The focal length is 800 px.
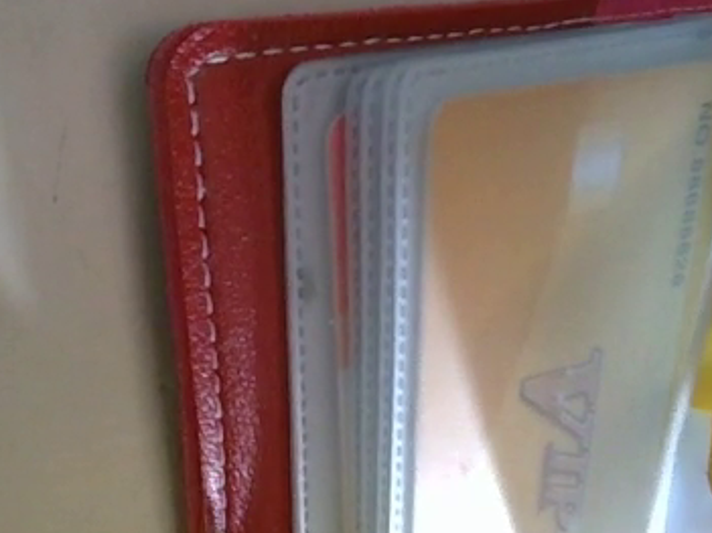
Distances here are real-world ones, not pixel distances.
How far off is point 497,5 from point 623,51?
0.71 inches

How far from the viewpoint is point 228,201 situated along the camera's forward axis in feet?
0.249

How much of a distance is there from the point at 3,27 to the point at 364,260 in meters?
0.042

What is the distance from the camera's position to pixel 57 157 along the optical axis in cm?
6.9

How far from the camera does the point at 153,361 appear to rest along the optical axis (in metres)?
0.081

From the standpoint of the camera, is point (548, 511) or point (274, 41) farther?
point (548, 511)

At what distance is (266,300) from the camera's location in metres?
0.081

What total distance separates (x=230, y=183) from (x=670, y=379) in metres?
0.085

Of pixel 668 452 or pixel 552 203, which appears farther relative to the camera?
pixel 668 452

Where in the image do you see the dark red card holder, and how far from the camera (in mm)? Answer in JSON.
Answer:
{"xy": [216, 333], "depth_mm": 79}

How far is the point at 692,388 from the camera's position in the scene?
13.4 cm

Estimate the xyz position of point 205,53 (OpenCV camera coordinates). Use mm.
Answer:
(-14, -19, 73)

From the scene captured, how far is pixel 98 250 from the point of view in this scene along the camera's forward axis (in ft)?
0.243

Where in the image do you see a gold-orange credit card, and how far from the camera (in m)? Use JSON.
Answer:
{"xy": [573, 333], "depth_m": 0.111}

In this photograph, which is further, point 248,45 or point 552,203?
point 552,203

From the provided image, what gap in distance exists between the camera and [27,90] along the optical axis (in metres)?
0.066

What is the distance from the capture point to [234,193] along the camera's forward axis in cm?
7.6

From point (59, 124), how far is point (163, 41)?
12 millimetres

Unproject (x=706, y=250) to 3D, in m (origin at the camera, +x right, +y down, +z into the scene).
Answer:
(0.052, -0.002, 0.127)
